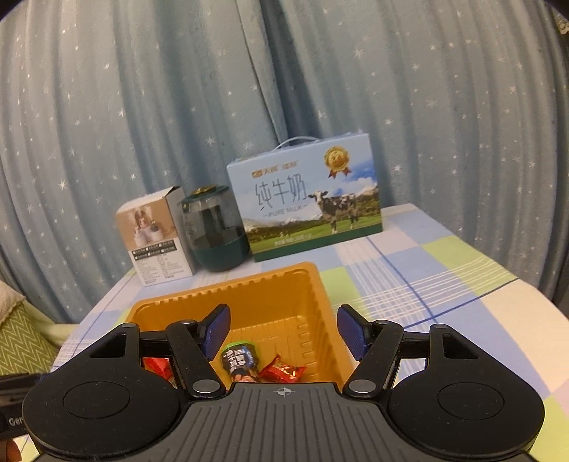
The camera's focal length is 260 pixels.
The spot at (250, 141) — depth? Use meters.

0.596 meters.

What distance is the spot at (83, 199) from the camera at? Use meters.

0.701 meters.

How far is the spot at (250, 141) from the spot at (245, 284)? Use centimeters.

39.2 centimeters.

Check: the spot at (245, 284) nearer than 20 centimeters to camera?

No.

